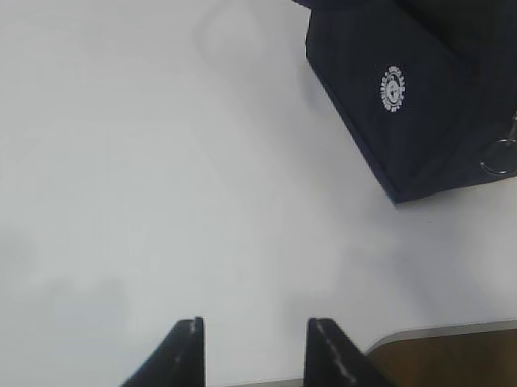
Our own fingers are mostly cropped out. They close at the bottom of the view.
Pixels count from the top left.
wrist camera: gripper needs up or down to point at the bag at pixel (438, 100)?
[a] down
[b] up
[b] up
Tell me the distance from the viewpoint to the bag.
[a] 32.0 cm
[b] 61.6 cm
[a] 32.0 cm
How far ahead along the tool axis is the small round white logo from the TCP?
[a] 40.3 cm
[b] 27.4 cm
[b] 27.4 cm
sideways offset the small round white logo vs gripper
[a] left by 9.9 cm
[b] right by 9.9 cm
[b] right by 9.9 cm
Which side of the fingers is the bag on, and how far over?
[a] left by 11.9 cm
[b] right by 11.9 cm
[b] right by 11.9 cm
